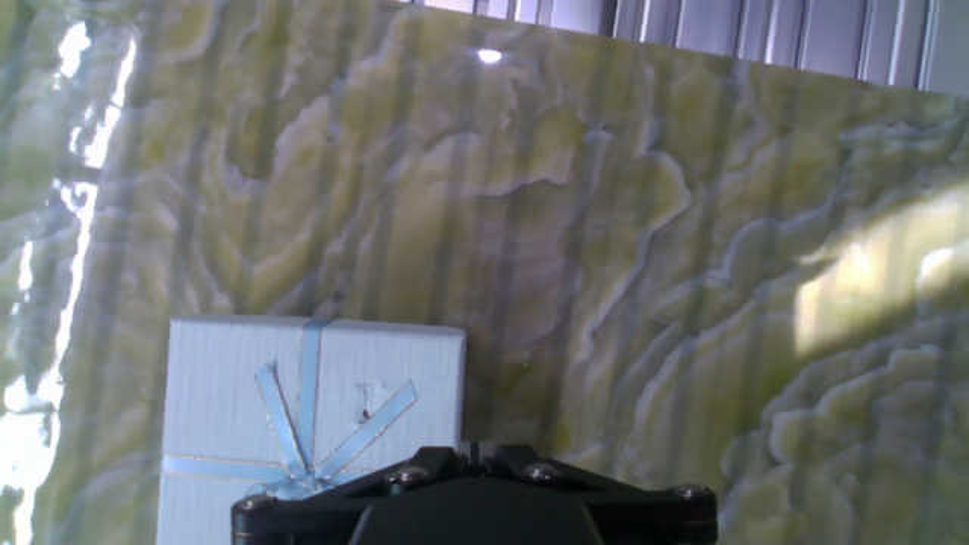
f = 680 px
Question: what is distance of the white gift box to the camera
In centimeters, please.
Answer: 34.6 cm

